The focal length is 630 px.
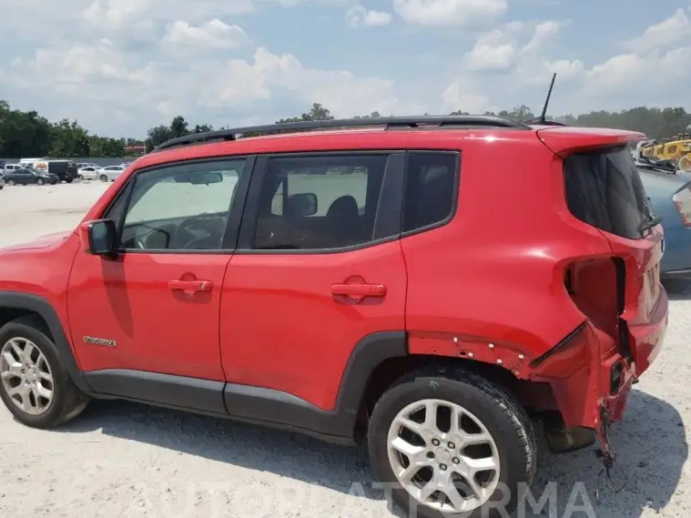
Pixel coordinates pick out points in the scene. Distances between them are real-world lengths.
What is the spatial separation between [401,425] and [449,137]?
138cm

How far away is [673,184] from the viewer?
6.77 meters

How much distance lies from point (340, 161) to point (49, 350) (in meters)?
2.31

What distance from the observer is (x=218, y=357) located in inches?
135

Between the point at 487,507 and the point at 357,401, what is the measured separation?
2.51 feet

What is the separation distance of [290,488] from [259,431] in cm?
77

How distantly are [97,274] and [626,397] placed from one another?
3023 millimetres

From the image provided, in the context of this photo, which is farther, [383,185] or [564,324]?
[383,185]

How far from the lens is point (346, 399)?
306 cm

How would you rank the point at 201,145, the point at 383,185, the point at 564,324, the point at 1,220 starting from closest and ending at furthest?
the point at 564,324 → the point at 383,185 → the point at 201,145 → the point at 1,220

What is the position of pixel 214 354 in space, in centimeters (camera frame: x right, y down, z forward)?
(-71, 52, 343)

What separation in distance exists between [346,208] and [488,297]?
2.88 ft

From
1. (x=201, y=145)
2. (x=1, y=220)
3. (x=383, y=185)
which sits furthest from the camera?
(x=1, y=220)

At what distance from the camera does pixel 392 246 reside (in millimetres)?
2946

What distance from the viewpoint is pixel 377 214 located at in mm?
3039

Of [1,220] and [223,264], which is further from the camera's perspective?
[1,220]

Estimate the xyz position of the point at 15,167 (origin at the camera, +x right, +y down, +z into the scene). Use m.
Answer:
(-27.23, -7.57, 52.58)

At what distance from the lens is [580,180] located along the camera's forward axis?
2793 millimetres

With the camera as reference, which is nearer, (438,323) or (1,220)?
(438,323)

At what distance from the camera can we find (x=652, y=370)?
4.80 meters

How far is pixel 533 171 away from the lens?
276 centimetres

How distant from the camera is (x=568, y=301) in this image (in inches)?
103

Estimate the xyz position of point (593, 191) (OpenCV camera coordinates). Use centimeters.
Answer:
(112, -30, 282)
